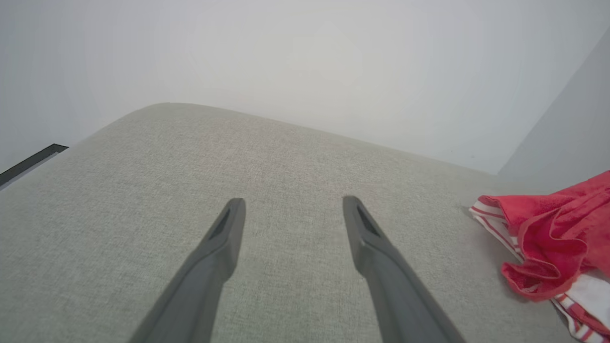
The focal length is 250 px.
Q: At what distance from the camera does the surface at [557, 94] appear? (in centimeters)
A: Roughly 59.4 cm from the viewpoint.
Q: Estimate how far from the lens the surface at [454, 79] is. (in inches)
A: 23.4 in from the camera.
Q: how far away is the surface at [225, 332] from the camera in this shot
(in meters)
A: Maybe 0.160 m.
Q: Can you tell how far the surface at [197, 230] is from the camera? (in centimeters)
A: About 21.5 cm from the camera.
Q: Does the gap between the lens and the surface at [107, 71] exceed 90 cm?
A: no
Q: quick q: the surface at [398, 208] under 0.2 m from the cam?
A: no
